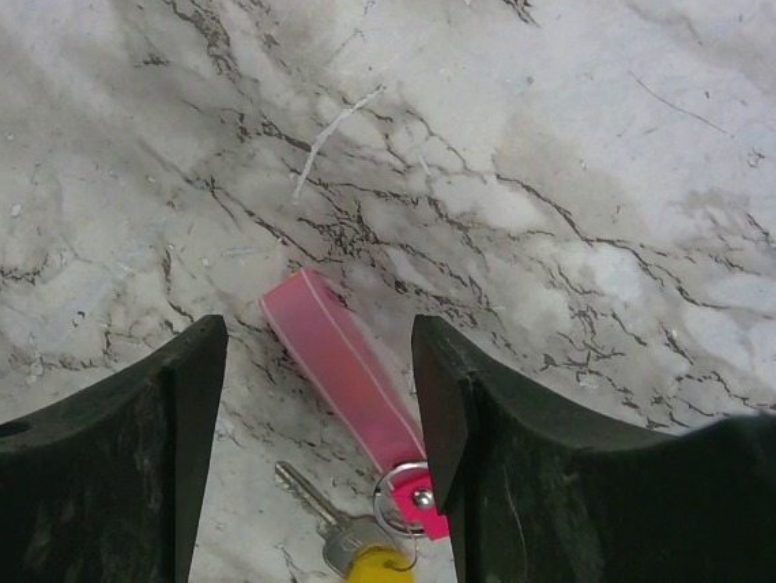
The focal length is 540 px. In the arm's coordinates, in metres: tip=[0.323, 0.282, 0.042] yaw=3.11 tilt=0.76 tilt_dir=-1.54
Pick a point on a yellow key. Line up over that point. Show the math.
Yellow key: pixel (375, 561)
Spot straight below the gripper: (322, 312)
Gap right in the image ≈ 0.017 m
Gap up in the image ≈ -0.091 m
Image right, in the arm's axes = (cos(yaw), sin(yaw)) = (cos(3.11), sin(3.11)) = (-1.000, 0.032)
Image up, in the arm's axes = (-sin(yaw), cos(yaw)) = (-0.032, -1.000)
Move = gap right · image right + gap up · image up = 0.017 · (-1.000, 0.032) + (-0.091) · (-0.032, -1.000) = (-0.014, 0.092) m
Goal = tip + move = (0.323, 0.282) + (-0.014, 0.092) = (0.309, 0.374) m
Length of the move = √((-0.014)² + 0.092²) = 0.093 m
Lined up already (within 0.02 m)? 0.093 ≥ 0.02, so no
